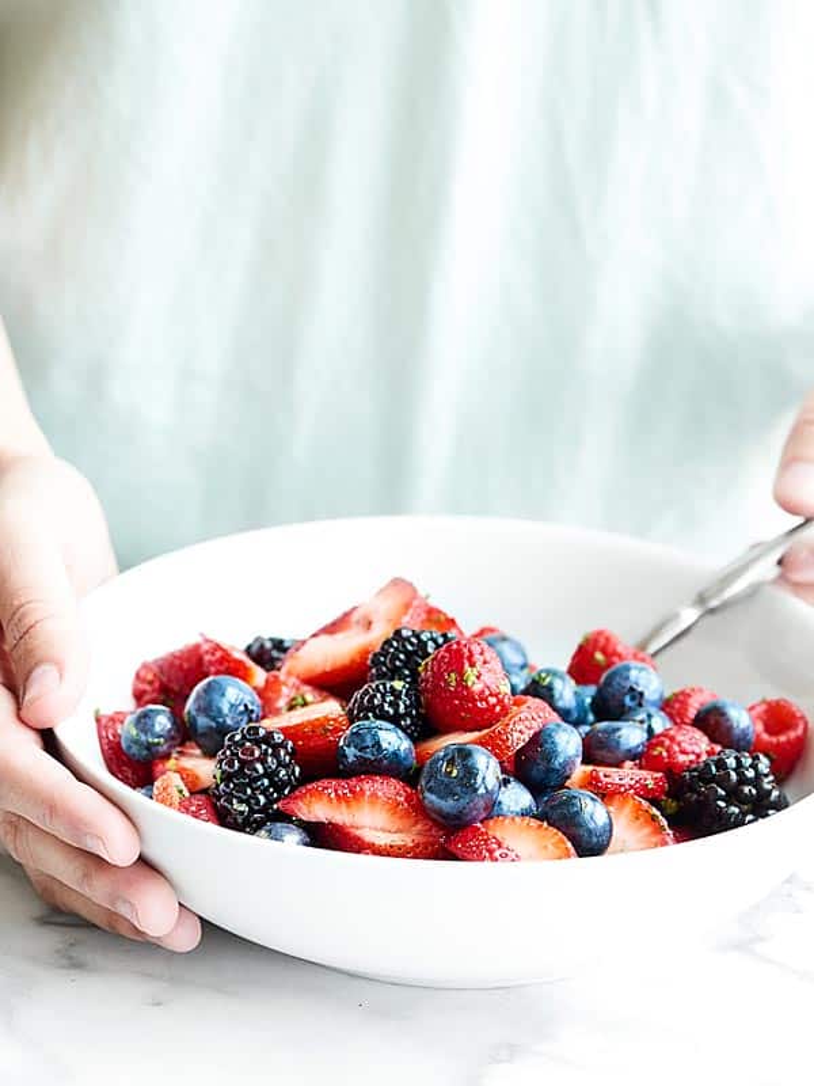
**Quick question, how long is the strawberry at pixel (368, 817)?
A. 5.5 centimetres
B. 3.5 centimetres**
B

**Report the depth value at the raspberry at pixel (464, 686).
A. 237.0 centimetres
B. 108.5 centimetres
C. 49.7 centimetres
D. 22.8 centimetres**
C

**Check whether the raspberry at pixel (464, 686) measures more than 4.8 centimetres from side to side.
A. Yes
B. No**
B

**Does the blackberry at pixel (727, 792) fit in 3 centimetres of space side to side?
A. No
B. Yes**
B

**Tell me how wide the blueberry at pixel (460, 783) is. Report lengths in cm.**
1.8 centimetres.

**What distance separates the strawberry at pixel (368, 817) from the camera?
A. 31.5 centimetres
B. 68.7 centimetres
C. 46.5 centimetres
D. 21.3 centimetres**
C

